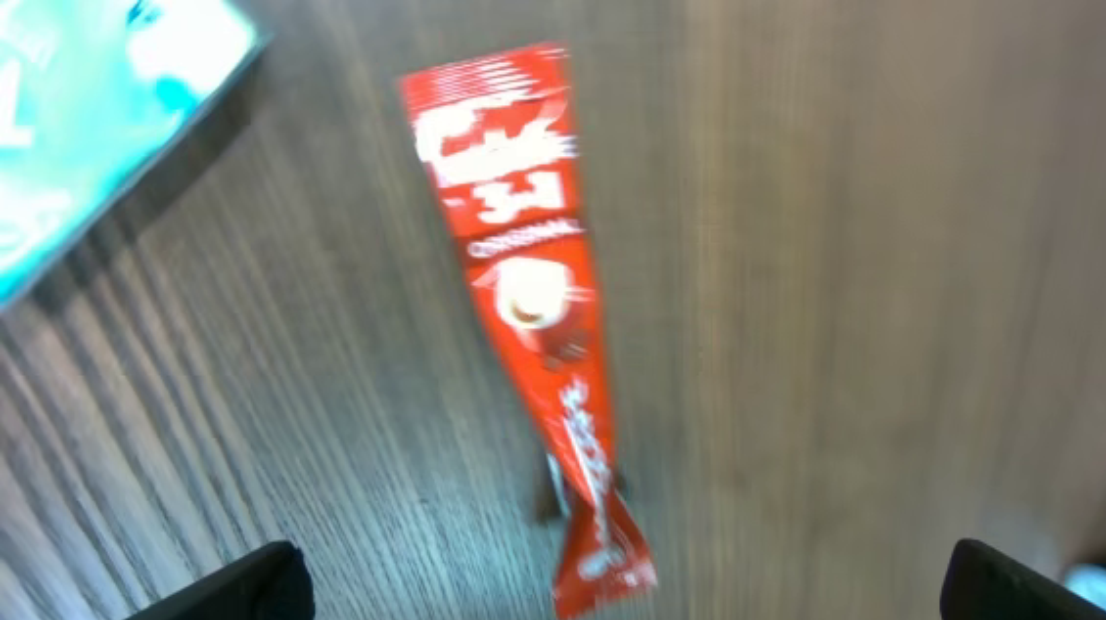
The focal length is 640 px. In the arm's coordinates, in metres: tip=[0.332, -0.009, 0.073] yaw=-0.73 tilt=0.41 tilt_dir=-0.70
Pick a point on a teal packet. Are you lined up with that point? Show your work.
Teal packet: at (98, 118)
Spot straight below the gripper: (495, 351)
Gap right in the picture ≈ -0.062 m
Gap up in the picture ≈ 0.061 m
Picture right, in the arm's axes = (cos(yaw), sin(yaw)) = (cos(-0.73), sin(-0.73)) = (0.745, -0.667)
Picture up, in the arm's axes = (-sin(yaw), cos(yaw)) = (0.667, 0.745)
Move = gap right × picture right + gap up × picture up = -0.062 × (0.745, -0.667) + 0.061 × (0.667, 0.745) = (-0.006, 0.087) m
Target = tip + move = (0.332, -0.009) + (-0.006, 0.087) = (0.326, 0.078) m
Length of the move = √((-0.006)² + 0.087²) = 0.087 m
Lined up (within 0.02 m)? 0.087 ≥ 0.02, so no
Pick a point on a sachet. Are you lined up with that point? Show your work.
Sachet: at (539, 294)
Spot straight below the gripper: (495, 351)
Gap right in the picture ≈ 0.011 m
Gap up in the picture ≈ 0.014 m
Picture right, in the arm's axes = (cos(yaw), sin(yaw)) = (cos(-0.73), sin(-0.73)) = (0.745, -0.667)
Picture up, in the arm's axes = (-sin(yaw), cos(yaw)) = (0.667, 0.745)
Move = gap right × picture right + gap up × picture up = 0.011 × (0.745, -0.667) + 0.014 × (0.667, 0.745) = (0.018, 0.003) m
Target = tip + move = (0.332, -0.009) + (0.018, 0.003) = (0.350, -0.006) m
Length of the move = √(0.018² + 0.003²) = 0.018 m
Lined up (within 0.02 m)? 0.018 < 0.02, so yes
